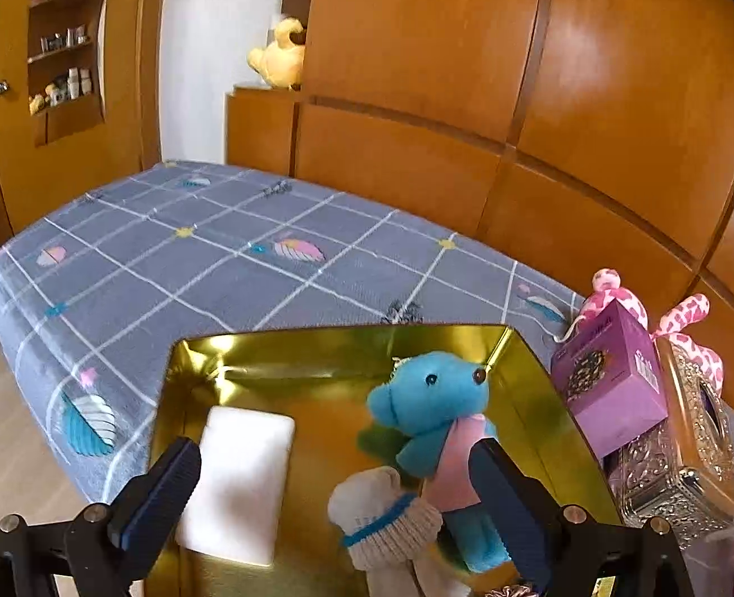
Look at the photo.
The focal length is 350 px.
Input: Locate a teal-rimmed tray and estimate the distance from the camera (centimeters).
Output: There isn't a teal-rimmed tray in this view.
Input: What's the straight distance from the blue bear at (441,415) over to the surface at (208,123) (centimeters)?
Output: 163.7 cm
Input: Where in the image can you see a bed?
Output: (157,263)
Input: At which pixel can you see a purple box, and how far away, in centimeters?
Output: (613,382), 20.5 cm
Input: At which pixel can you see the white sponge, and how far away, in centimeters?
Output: (242,489), 16.8 cm
